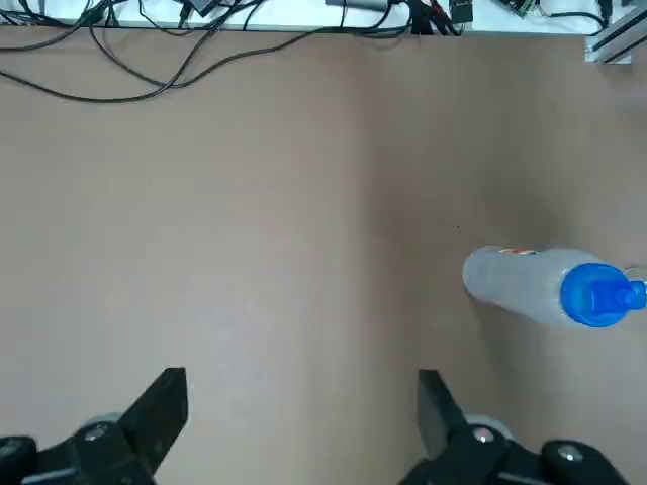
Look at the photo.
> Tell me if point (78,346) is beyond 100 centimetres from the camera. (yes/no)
No
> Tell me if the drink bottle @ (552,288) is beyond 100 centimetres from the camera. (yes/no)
No
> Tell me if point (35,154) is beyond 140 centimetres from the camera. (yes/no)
No
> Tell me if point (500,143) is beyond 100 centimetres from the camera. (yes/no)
No
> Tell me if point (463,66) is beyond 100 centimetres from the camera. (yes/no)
No
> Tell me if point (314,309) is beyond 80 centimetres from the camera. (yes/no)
No
